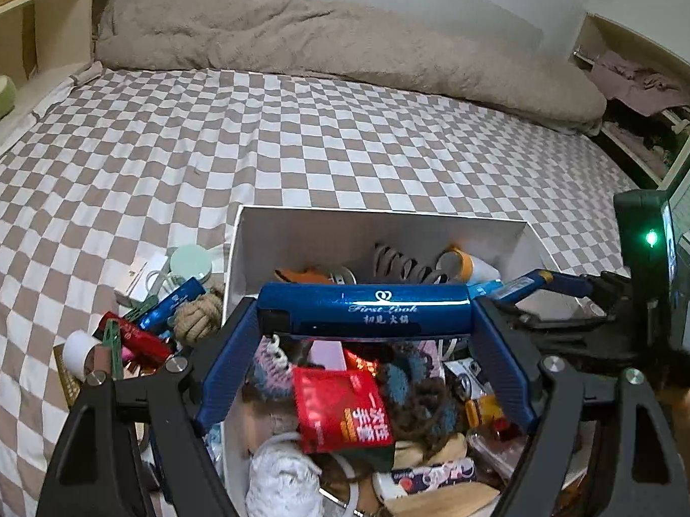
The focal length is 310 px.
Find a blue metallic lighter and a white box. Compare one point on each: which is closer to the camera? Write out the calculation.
Blue metallic lighter: pixel (365, 310), depth ~ 10.1 cm
White box: pixel (381, 229), depth ~ 28.4 cm
Depths: 10.1 < 28.4
Closer: blue metallic lighter
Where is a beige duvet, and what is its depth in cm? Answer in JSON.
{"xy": [315, 35], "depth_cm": 76.3}
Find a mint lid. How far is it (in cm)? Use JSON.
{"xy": [192, 262], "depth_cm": 30.2}
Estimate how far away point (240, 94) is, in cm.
62.3
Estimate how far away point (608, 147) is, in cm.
107.3
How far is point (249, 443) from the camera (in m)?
0.178
